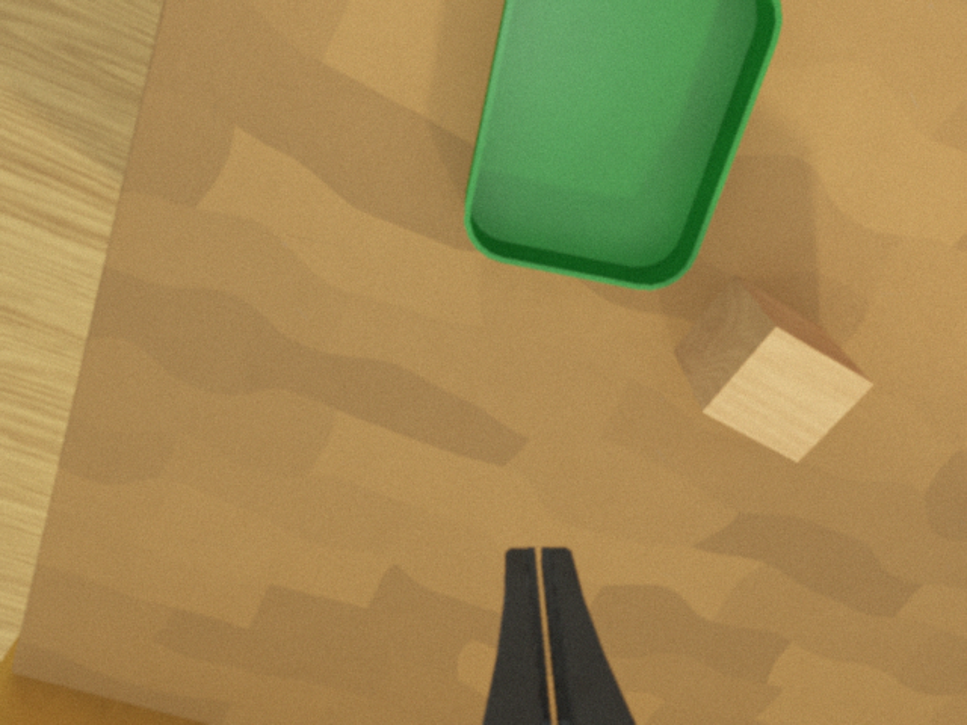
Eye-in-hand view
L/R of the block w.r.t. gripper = right
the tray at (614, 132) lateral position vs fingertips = right: 57 mm
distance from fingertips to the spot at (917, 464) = 423 mm
